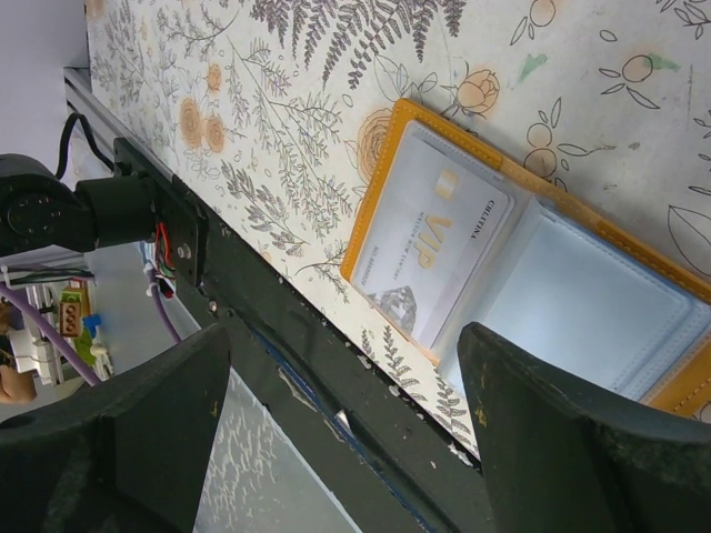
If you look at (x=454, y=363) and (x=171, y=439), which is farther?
(x=454, y=363)

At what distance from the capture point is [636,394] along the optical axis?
0.16m

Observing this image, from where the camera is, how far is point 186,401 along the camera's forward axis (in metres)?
0.11

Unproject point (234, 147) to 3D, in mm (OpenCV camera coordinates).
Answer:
(-85, -84, 338)

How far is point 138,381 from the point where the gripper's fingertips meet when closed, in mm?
68

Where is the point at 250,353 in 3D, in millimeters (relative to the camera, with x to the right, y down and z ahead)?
(-84, 69, 380)

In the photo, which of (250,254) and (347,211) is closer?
(347,211)

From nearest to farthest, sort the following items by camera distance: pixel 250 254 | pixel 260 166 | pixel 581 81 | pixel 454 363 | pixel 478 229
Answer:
pixel 581 81, pixel 478 229, pixel 454 363, pixel 260 166, pixel 250 254

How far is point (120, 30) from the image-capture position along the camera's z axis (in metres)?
0.45

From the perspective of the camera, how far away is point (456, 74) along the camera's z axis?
19.7 cm

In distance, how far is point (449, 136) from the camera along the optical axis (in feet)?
0.66

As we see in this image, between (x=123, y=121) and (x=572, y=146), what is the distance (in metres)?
0.47

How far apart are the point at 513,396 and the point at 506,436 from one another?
0.036 feet

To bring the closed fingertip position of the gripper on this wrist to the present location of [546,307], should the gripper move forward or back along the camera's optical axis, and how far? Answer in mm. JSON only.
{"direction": "forward", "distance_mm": 27}

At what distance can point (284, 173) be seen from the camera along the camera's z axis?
30.0 cm

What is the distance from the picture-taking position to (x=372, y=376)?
278mm

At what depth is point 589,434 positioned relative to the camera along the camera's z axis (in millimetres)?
70

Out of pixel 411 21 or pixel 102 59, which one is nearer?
pixel 411 21

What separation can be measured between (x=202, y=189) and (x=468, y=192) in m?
0.26

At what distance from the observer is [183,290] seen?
0.46m

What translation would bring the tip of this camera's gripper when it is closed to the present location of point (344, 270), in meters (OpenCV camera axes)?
(-0.003, -0.018, 0.121)

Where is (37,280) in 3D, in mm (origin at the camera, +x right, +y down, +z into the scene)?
(-476, 21, 702)

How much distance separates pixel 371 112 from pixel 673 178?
134mm

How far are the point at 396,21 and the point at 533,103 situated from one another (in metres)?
0.08

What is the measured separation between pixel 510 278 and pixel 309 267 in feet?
0.48

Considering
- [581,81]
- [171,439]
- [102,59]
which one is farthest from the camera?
[102,59]

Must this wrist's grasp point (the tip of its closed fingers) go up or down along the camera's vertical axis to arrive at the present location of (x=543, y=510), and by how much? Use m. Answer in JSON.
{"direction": "down", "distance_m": 0.024}
